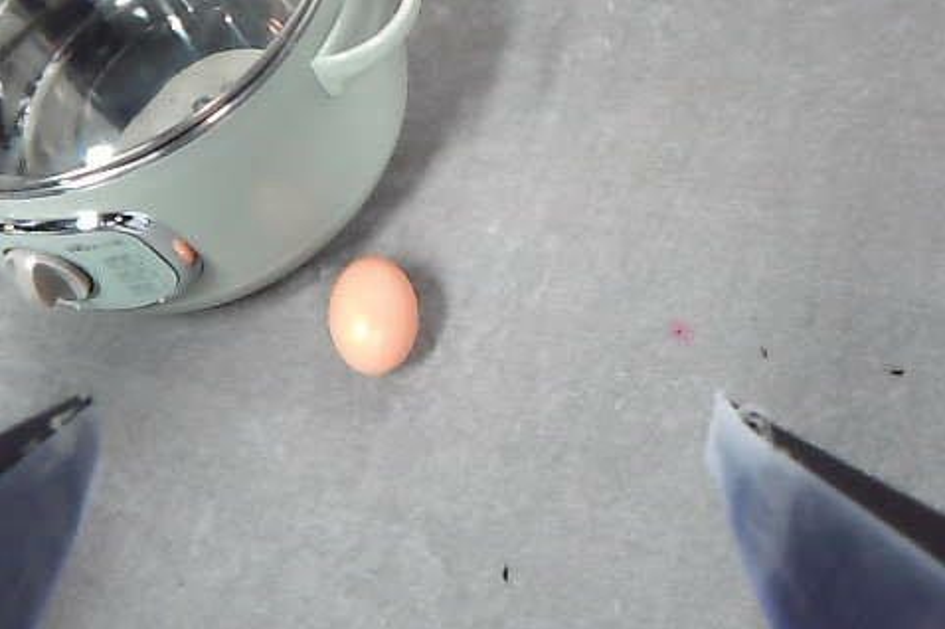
**distance camera the egg seen at <372, 317>**
40.8 centimeters

**lateral delta fingertips to the egg seen at <372, 317>**
left 2.3 centimeters

